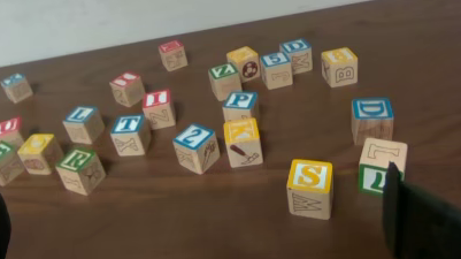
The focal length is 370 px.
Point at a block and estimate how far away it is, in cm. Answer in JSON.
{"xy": [310, 174], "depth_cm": 27.7}
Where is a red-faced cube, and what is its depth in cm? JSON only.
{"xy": [156, 100], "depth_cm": 41.0}
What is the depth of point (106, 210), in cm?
33.1
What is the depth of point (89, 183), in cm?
35.0
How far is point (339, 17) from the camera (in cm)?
56.1
